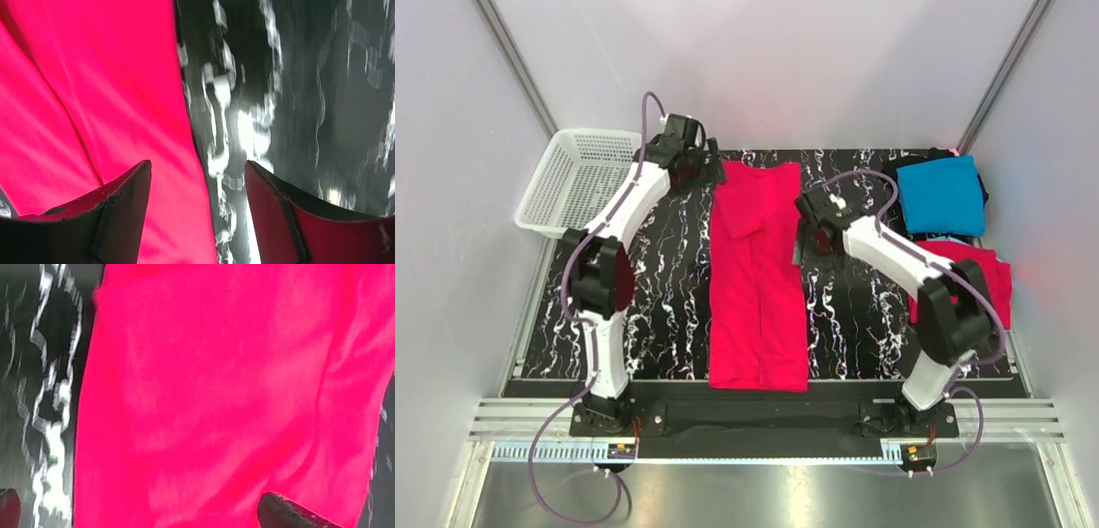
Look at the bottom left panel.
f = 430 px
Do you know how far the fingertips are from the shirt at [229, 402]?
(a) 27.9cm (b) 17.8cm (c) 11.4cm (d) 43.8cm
b

